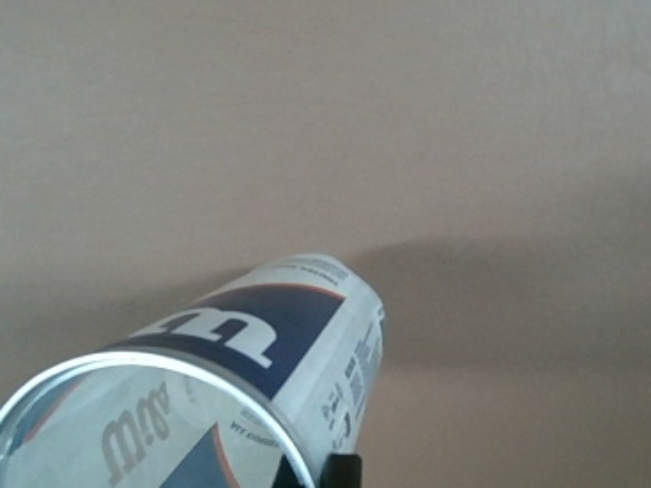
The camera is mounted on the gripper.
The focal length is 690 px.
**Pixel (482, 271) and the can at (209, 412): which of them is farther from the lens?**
pixel (482, 271)

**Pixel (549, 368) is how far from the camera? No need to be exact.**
40 cm

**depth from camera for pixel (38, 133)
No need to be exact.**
39 cm

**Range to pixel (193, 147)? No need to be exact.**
39 cm

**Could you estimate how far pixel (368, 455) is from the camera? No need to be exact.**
41 cm

